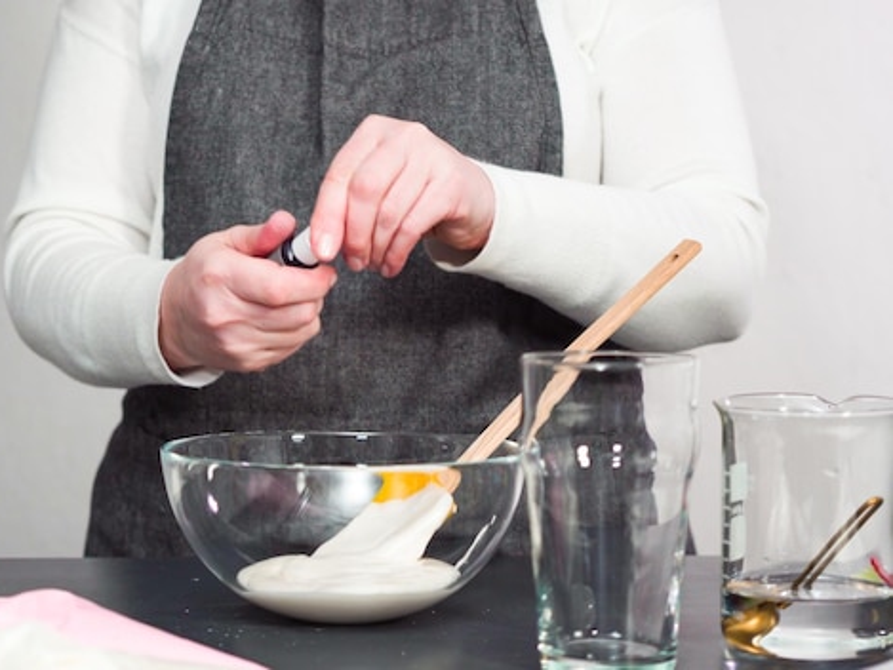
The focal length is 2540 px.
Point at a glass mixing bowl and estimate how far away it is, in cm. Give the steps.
Location: (336, 493)
Opposite edges: (172, 505), (507, 524)
Span in the image = √((507 - 172)² + (524 - 505)²) = 336 px
Actual span ≈ 19.0 cm
Depth = focal length · actual span / span in the image = 2540 · 19.0 / 336 = 143.6 cm
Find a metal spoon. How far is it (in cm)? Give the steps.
Location: (770, 610)
Opposite edges: (734, 646), (880, 497)
Span in the image = √((880 - 734)² + (646 - 497)²) = 209 px
Actual span ≈ 11.1 cm
Depth = focal length · actual span / span in the image = 2540 · 11.1 / 209 = 134.9 cm
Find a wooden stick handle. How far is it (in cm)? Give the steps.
Location: (587, 345)
Opposite edges: (463, 461), (697, 242)
Span in the image = √((697 - 463)² + (461 - 242)²) = 320 px
Actual span ≈ 19.1 cm
Depth = focal length · actual span / span in the image = 2540 · 19.1 / 320 = 151.6 cm
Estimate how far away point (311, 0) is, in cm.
201.2
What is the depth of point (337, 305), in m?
1.934
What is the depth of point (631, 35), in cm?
193.8
